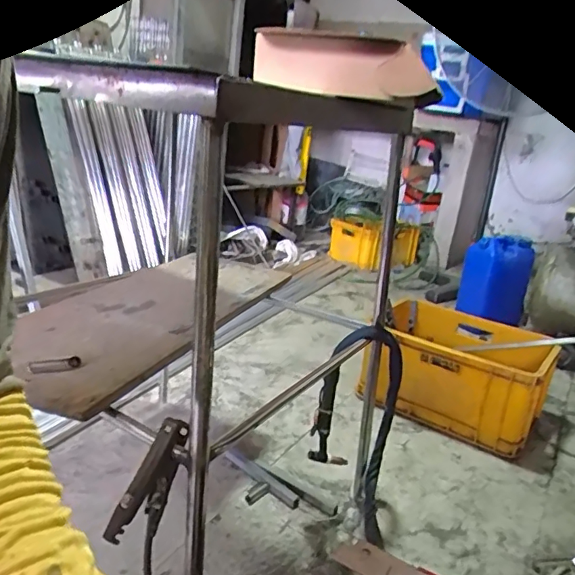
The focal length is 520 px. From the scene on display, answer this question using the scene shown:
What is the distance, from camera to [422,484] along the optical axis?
4.559 ft

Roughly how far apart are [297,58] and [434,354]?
3.528 ft

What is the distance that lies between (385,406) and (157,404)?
66.6 cm

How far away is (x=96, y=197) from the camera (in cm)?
253.2

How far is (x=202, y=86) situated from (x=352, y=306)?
7.818ft

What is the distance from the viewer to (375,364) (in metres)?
1.17

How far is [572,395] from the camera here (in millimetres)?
1870

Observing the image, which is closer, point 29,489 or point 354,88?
point 29,489

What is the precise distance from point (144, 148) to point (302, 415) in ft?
5.67

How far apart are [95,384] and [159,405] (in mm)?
834

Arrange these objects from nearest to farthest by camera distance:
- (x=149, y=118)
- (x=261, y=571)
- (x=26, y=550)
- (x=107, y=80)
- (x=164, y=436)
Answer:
(x=26, y=550)
(x=107, y=80)
(x=164, y=436)
(x=261, y=571)
(x=149, y=118)

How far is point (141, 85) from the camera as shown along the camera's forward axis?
0.56 m

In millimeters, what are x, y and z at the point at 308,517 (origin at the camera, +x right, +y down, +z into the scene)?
(48, 523, 1188)

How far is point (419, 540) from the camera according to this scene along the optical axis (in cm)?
114.3

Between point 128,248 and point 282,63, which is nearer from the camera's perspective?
point 282,63

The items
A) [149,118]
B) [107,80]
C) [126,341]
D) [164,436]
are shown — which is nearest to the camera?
[107,80]

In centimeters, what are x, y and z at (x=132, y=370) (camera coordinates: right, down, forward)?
(-23.1, 12.4, 78.3)

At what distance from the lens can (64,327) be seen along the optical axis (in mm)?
902

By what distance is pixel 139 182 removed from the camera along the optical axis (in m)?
2.68

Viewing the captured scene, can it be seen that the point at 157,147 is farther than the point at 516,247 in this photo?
Yes

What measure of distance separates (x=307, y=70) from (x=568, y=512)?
1.21 metres

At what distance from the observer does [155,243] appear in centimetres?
265.4

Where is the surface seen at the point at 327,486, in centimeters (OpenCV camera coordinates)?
(9.9, 49.1, 129.3)
